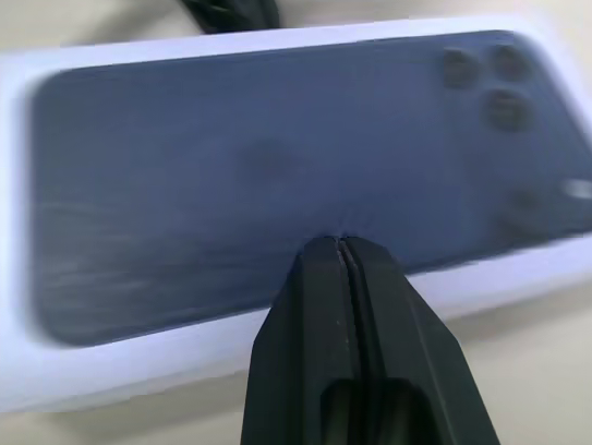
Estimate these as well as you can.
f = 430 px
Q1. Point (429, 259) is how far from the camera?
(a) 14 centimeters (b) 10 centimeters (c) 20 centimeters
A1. b

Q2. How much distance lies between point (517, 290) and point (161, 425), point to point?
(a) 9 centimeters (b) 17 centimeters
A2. a

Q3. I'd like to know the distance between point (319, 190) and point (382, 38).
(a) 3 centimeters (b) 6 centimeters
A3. b

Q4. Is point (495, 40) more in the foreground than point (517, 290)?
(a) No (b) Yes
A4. a

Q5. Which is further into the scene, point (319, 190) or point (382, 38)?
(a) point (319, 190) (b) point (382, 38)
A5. b

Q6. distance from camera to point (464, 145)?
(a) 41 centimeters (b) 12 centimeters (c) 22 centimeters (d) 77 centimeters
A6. b

